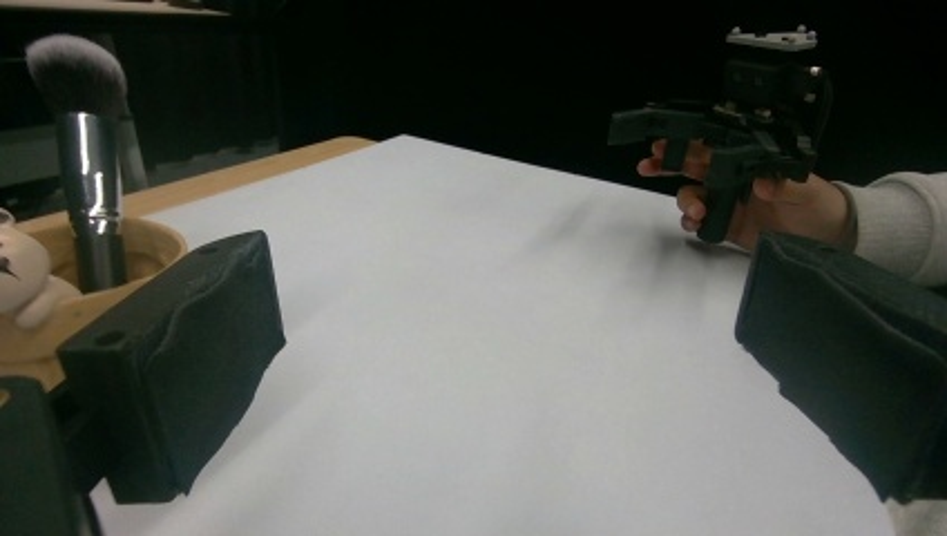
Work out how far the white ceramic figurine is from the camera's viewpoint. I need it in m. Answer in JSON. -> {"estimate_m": 0.150}
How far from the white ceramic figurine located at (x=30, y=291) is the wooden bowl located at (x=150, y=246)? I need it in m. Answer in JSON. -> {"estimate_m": 0.069}
